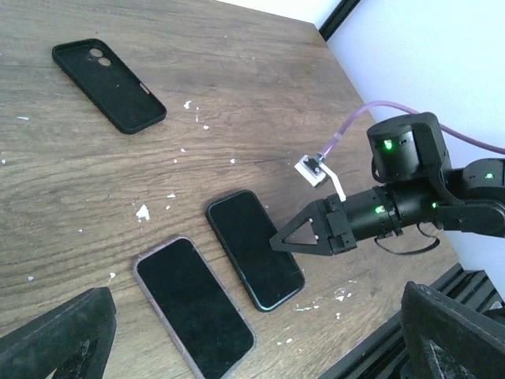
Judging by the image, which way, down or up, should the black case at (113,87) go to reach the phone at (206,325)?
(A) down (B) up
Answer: (A)
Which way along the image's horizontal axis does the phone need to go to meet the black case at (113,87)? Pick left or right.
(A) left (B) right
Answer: (A)
